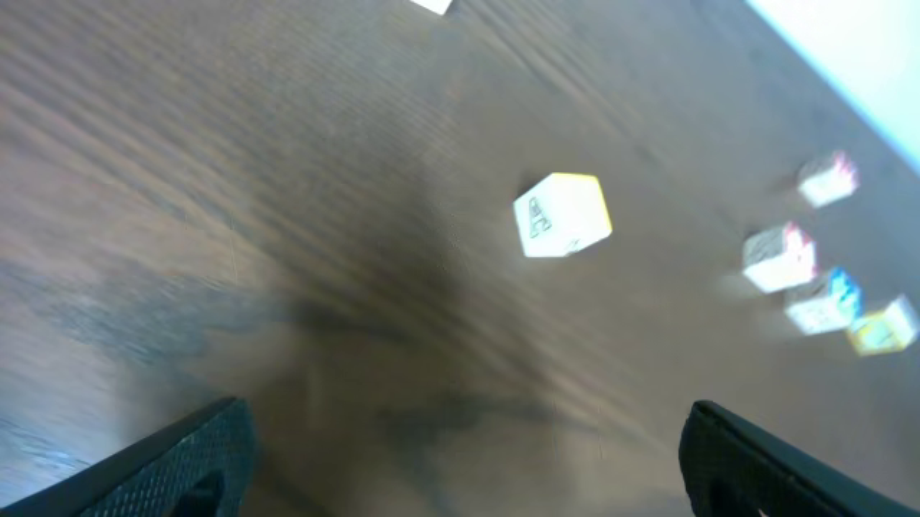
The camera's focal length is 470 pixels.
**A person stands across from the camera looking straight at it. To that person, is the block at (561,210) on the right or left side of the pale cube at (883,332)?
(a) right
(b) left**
(a) right

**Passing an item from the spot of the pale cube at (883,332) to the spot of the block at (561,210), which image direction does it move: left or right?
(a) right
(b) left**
(b) left

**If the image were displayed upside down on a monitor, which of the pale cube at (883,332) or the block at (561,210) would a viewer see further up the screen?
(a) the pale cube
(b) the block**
(a) the pale cube

